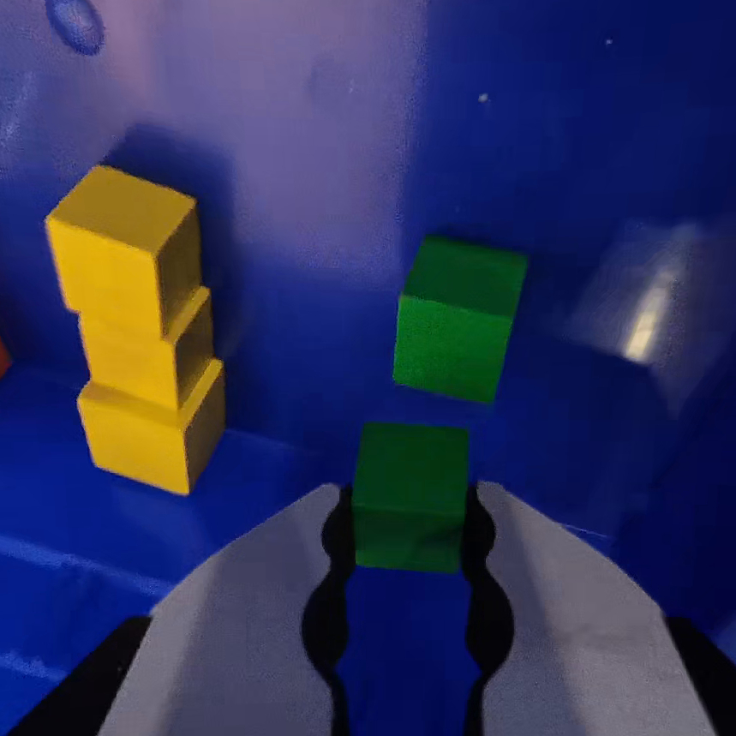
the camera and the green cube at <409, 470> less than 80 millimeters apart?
no
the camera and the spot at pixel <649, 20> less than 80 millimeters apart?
no
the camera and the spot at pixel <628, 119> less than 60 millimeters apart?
no
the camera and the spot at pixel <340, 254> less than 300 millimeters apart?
yes
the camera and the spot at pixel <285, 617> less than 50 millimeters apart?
no
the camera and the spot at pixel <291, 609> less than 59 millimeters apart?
no
